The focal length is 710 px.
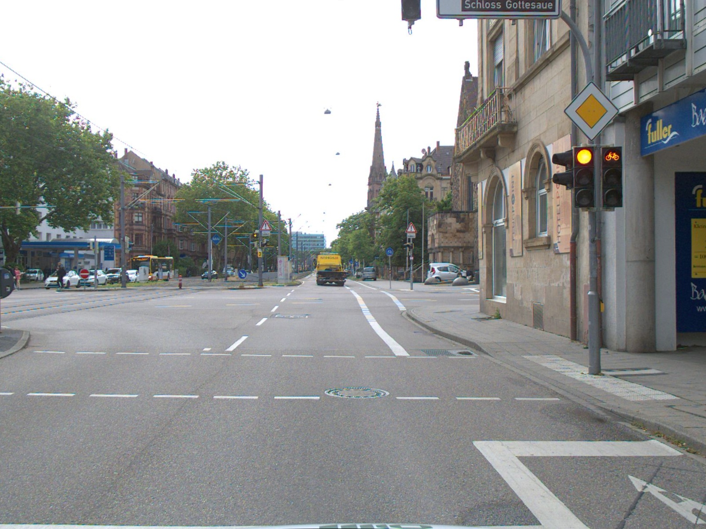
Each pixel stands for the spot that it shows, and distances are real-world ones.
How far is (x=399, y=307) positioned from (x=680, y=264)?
15463 millimetres

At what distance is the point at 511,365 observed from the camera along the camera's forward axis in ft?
36.6

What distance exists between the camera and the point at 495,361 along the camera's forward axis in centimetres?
1159

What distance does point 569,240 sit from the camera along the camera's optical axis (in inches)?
557

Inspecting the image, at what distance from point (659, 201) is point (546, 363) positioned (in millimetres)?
3623

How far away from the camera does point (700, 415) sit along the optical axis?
6.96 metres

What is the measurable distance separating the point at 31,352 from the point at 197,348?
2765mm

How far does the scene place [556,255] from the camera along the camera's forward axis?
15.0 meters

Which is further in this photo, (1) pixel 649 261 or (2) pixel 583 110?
(1) pixel 649 261

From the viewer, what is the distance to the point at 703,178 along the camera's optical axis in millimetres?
12487

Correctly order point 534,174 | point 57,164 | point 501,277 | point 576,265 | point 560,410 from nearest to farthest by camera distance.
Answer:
point 560,410 → point 576,265 → point 534,174 → point 501,277 → point 57,164

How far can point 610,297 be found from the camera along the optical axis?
41.9 ft

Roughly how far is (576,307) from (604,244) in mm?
1389

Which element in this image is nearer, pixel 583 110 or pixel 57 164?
pixel 583 110

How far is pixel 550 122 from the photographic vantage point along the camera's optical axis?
602 inches

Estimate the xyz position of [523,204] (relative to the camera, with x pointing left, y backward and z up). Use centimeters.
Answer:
(-411, -1722, 137)

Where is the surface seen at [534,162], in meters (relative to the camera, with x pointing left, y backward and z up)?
(-4.20, -16.61, 2.27)

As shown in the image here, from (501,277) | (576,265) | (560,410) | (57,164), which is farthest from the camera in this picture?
(57,164)

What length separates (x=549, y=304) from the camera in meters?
15.4

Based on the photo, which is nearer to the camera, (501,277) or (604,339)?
(604,339)

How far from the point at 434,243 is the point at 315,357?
66474mm

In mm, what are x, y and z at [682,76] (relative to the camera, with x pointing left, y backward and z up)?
(-4730, -10325, 2571)

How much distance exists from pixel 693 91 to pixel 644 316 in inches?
141
